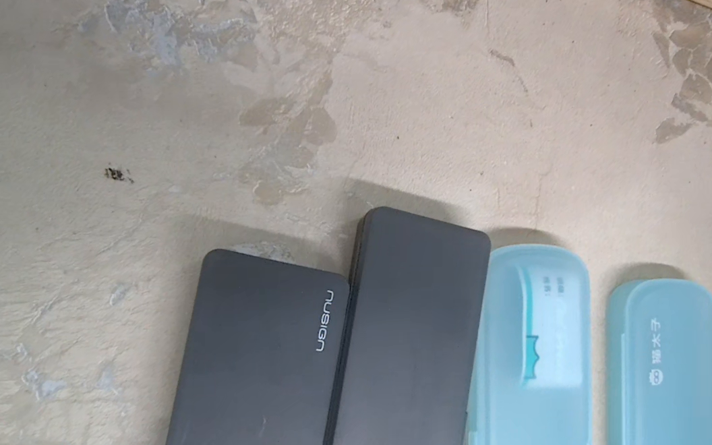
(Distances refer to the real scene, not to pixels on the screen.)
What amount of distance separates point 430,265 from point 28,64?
203 mm

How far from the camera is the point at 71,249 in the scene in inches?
8.54

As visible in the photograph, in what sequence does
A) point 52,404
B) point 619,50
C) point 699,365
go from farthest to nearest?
point 619,50 > point 699,365 > point 52,404

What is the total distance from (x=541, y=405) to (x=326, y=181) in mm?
167

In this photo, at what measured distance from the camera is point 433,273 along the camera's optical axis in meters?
0.226

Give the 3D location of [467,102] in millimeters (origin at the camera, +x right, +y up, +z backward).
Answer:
(67, 65, -270)

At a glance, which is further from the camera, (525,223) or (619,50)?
(619,50)

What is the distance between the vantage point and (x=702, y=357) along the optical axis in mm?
266

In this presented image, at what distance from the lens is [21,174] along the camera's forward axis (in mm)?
217

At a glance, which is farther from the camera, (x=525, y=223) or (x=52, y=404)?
(x=525, y=223)

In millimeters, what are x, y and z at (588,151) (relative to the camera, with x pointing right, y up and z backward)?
(150, 42, -286)

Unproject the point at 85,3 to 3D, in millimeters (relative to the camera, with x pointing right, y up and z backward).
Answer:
(-124, 94, -232)

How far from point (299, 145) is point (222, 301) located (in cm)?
8.7

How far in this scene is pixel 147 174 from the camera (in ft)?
0.748

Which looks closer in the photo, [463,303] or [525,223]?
[463,303]

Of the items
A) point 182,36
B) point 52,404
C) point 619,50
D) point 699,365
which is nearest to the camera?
point 52,404

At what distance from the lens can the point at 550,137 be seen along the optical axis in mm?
280

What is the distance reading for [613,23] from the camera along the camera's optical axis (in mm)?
301

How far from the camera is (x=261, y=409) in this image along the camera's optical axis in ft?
0.655

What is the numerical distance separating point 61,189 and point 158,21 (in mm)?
88

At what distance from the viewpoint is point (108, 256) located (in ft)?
0.721

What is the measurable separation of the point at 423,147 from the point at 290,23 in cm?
9.2

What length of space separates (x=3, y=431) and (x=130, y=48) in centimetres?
17.2
